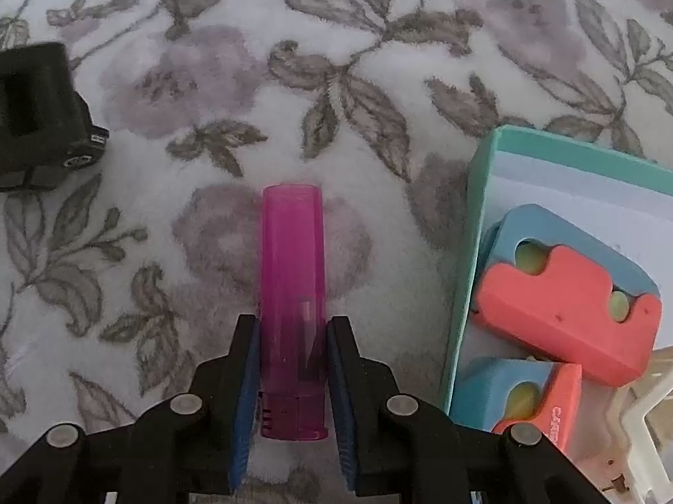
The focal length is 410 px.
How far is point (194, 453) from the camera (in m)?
0.069
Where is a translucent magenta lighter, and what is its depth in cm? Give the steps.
Location: (293, 248)
Opposite edges: (260, 313), (324, 312)
Size in pixels = √((324 − 260)² + (313 − 312)²) = 64 px
Physical size ≈ 1.9 cm
Distance = focal length × physical size / size in pixels = 410 × 1.9 / 64 = 12.2 cm
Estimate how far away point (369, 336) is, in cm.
12.5
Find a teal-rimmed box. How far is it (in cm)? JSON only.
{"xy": [541, 149], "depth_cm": 10.9}
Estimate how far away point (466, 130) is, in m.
0.140
